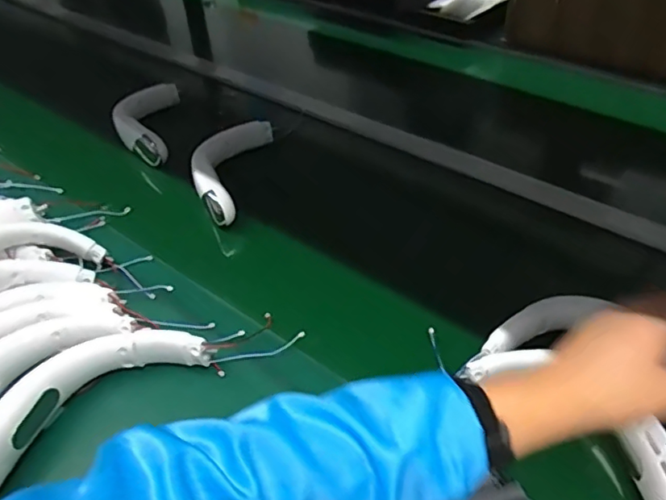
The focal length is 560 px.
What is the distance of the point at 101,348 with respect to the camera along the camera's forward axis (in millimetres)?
541

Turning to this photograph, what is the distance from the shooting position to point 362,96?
1660mm

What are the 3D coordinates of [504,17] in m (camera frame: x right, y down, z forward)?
(0.369, -0.489, 1.204)

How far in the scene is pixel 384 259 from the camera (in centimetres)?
105.1

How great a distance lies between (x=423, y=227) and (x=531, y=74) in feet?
1.552

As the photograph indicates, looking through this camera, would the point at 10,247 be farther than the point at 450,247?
No

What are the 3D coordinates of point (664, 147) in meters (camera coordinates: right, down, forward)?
(0.767, -0.234, 1.252)

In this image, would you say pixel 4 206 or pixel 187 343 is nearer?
pixel 187 343

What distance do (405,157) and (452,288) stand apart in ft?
0.870

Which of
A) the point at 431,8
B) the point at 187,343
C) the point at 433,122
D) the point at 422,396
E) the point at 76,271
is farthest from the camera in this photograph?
the point at 433,122

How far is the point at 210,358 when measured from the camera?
1.843 feet

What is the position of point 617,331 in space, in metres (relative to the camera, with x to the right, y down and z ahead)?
(0.194, 0.055, 0.360)

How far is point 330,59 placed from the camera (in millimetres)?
1532

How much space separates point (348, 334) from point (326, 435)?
29.06 inches

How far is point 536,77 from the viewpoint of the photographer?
1.232m

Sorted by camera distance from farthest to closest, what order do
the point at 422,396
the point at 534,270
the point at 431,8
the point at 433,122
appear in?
1. the point at 433,122
2. the point at 431,8
3. the point at 534,270
4. the point at 422,396

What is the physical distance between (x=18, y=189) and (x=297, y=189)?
40.3cm

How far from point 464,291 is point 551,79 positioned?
0.534 m

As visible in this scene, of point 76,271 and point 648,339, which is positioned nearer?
point 648,339

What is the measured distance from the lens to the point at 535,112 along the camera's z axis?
1618 millimetres

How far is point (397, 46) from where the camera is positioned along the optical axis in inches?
52.82

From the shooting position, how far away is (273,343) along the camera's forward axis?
57.5 centimetres
